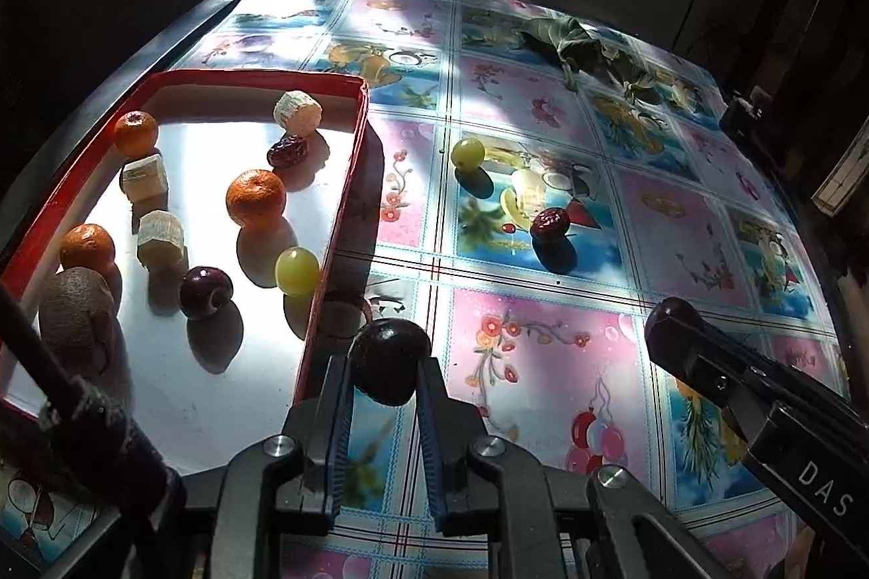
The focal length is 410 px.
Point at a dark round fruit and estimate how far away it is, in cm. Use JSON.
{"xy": [386, 354], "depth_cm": 12.0}
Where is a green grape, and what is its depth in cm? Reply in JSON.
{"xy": [298, 273], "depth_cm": 20.3}
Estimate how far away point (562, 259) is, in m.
0.249
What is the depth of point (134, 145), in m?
0.255
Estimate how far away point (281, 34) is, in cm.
40.7
